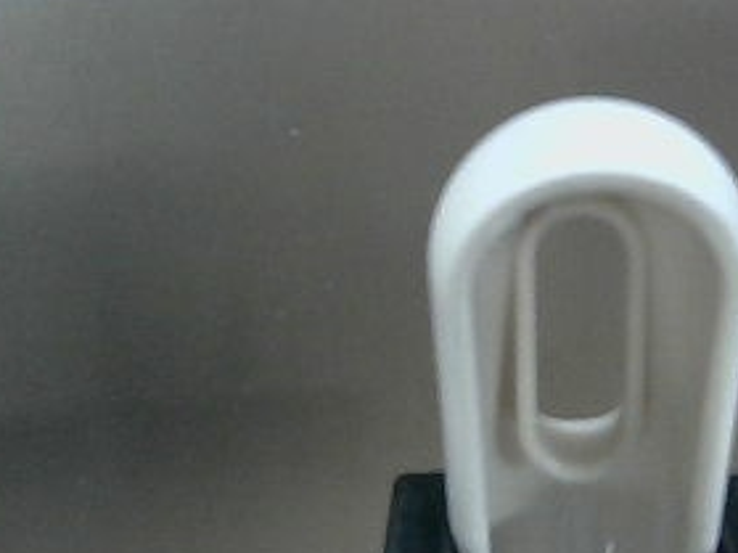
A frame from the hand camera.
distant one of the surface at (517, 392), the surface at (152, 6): the surface at (152, 6)
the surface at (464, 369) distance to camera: 0.128 metres
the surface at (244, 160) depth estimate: 0.224 metres
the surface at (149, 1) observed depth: 0.217 metres
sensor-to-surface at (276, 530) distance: 0.247 metres
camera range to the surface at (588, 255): 0.221 metres
